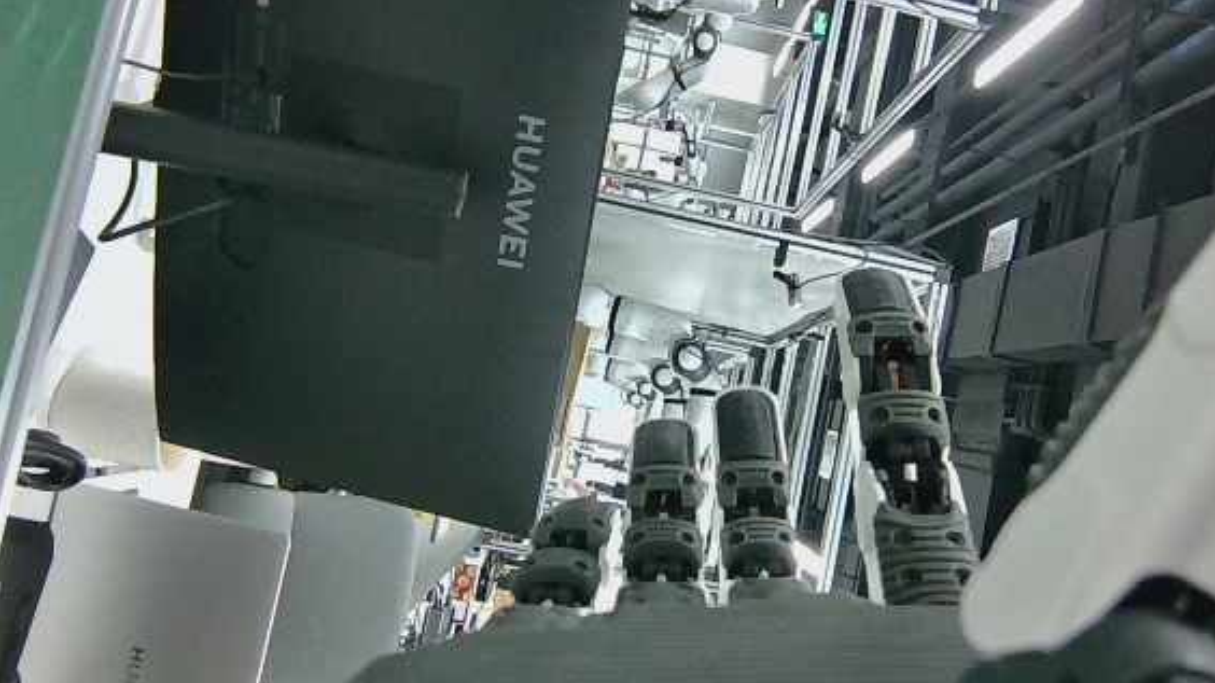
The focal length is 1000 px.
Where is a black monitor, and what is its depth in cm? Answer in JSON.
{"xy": [388, 147], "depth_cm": 68.8}
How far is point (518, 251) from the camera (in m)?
0.716
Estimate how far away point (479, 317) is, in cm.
73.8
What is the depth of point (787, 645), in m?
0.129
